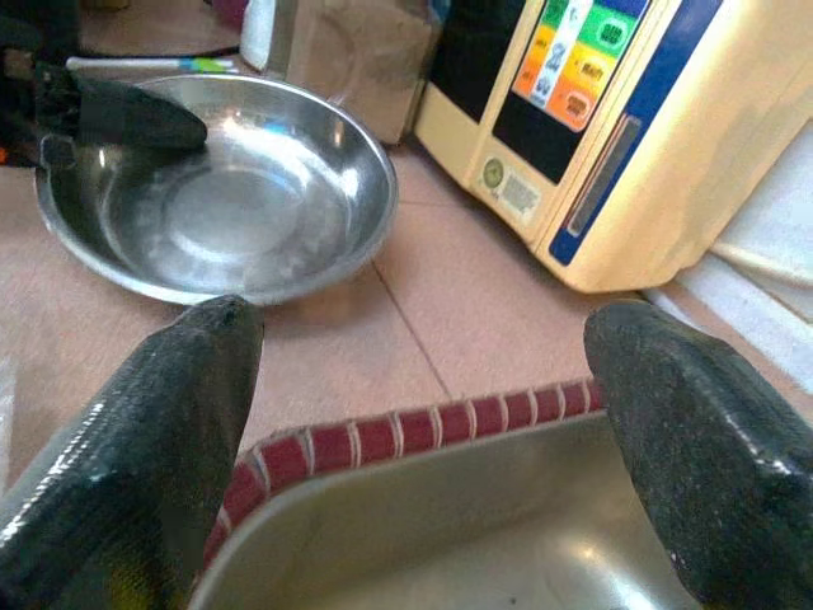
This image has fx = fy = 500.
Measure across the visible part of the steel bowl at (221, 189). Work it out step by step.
True span ≈ 15.9 cm
Edges: (37, 186), (396, 192)
Span in pixels = √((396 - 37)² + (192 - 186)²) = 359 px
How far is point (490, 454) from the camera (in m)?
0.242
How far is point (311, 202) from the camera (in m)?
0.286
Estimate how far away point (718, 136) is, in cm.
25.4
